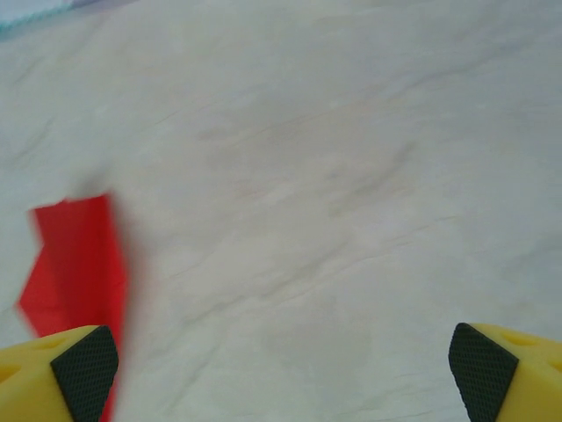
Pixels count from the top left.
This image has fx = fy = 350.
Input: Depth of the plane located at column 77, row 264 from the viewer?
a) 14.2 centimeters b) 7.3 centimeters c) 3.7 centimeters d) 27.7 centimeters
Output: d)
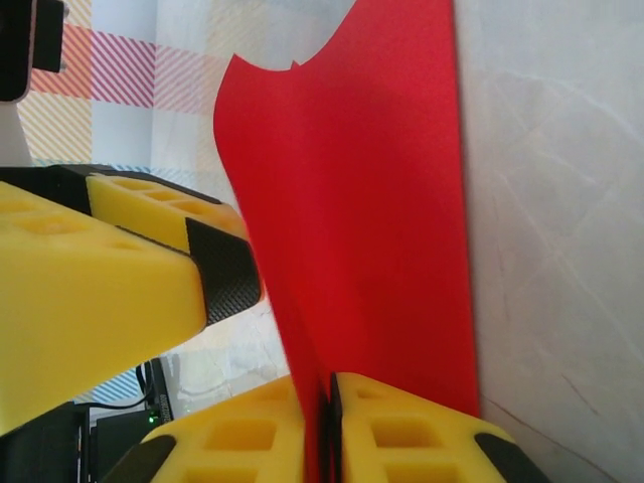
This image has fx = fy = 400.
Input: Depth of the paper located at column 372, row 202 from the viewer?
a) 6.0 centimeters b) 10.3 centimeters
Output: b)
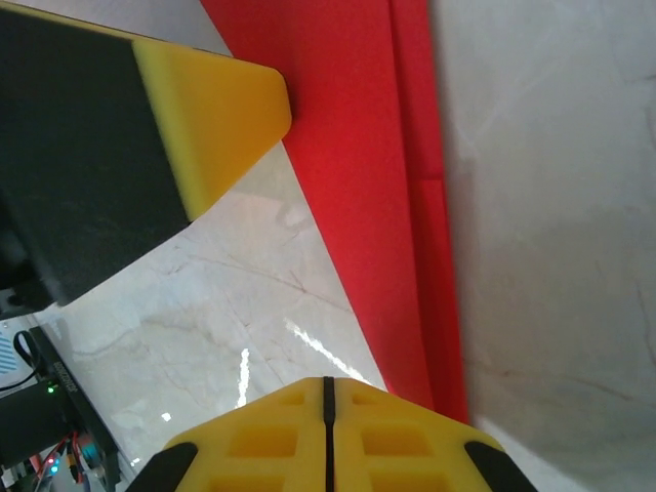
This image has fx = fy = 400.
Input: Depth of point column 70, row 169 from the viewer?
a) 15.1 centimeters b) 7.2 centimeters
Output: b)
